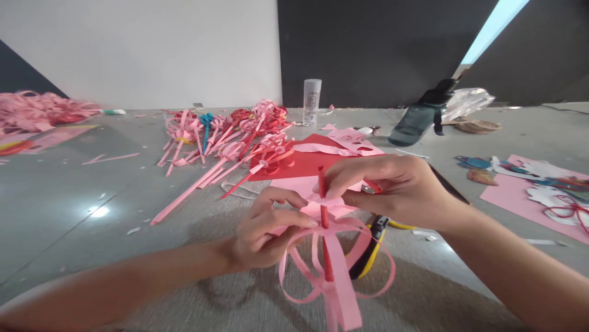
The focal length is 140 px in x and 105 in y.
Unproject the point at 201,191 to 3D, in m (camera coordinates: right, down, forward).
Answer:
(-0.225, 0.080, 0.354)

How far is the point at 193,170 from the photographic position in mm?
421

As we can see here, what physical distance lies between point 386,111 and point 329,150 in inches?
19.39

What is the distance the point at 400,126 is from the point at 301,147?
1.021ft

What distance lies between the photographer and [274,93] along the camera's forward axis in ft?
2.400

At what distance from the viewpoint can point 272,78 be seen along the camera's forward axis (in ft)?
2.314

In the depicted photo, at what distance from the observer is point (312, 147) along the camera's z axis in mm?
478

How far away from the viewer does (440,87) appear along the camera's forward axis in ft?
1.102

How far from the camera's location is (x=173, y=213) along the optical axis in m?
0.310

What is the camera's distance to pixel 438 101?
359 millimetres

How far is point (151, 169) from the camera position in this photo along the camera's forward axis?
430mm

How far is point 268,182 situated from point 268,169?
1.89 inches

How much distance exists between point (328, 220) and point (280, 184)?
223 mm

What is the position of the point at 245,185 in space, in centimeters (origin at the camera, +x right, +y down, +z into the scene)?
(-11.8, 6.2, 36.3)

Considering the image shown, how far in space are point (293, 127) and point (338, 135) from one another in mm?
203

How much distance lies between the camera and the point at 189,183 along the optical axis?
15.07 inches

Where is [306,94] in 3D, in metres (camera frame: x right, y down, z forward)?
(0.049, -0.338, 0.515)

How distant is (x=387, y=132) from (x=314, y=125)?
0.277m
